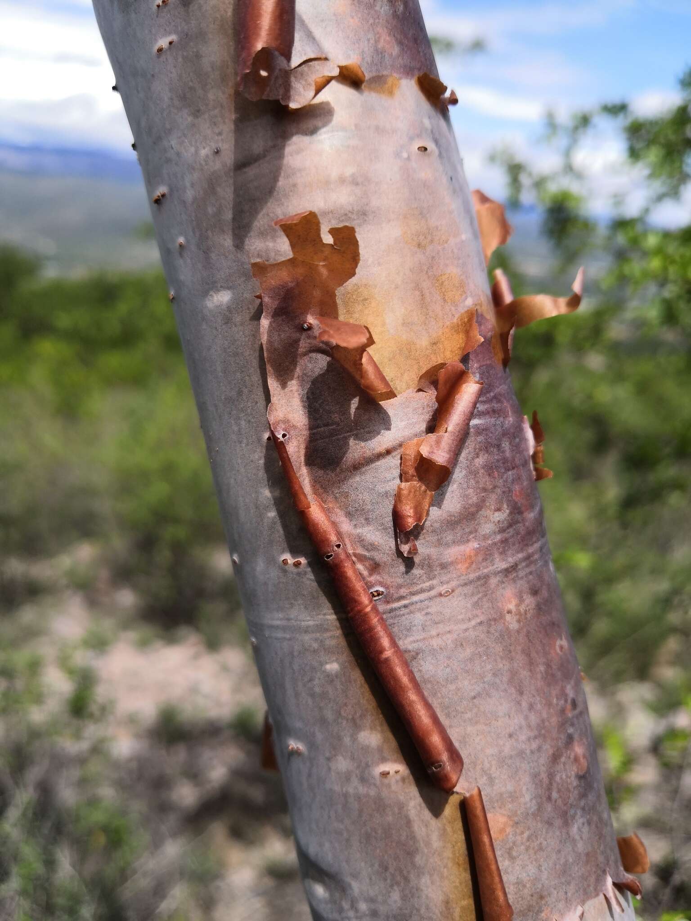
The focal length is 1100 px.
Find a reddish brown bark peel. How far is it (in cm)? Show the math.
Position in the image: (377, 637)
Edges: (269, 407), (454, 785)
Span in the image = √((454 − 269)² + (785 − 407)²) = 421 px
True span ≈ 16.0 cm
Distance = focal length × true span / span in the image = 1100 × 16.0 / 421 = 41.8 cm
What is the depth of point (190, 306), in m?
0.450
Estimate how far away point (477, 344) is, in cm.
44.4
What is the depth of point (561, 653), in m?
0.457
